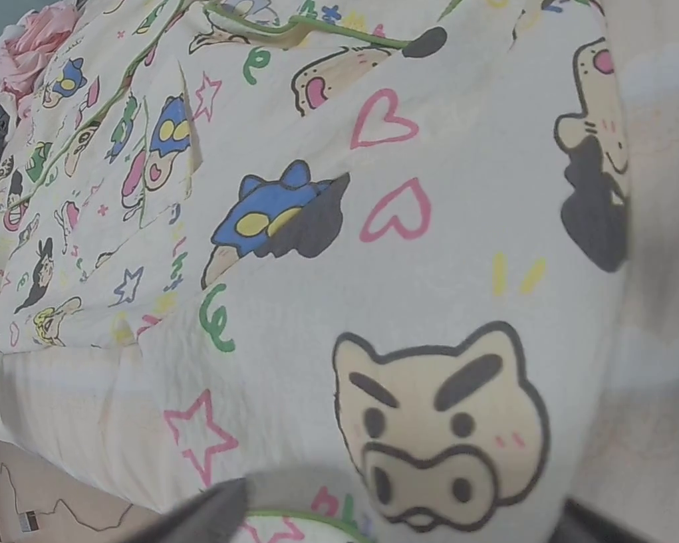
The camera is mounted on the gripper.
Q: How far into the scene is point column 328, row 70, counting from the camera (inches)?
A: 4.6 in
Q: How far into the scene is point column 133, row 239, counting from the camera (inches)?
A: 6.3 in
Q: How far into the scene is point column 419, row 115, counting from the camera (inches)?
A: 3.8 in
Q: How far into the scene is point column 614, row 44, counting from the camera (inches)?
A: 2.8 in
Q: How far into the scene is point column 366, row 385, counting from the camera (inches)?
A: 3.1 in
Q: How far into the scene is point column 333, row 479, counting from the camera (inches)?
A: 3.2 in
